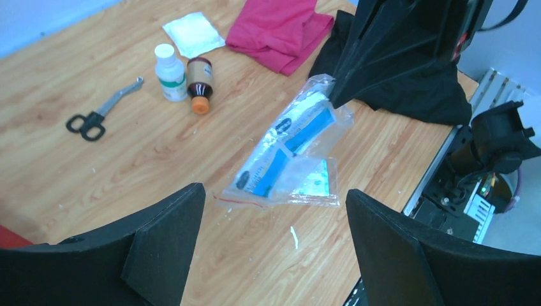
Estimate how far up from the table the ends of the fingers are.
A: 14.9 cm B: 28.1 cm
B: 28.1 cm
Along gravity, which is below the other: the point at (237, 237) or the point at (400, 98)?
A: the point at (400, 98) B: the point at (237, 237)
B: the point at (237, 237)
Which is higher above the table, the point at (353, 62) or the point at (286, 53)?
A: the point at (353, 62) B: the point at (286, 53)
A: the point at (353, 62)
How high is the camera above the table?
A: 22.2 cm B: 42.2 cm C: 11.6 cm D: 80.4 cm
B: 42.2 cm
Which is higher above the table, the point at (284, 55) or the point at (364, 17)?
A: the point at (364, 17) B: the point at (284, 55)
A: the point at (364, 17)
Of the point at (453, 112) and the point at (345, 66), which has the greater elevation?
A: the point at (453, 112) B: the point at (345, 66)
B: the point at (345, 66)
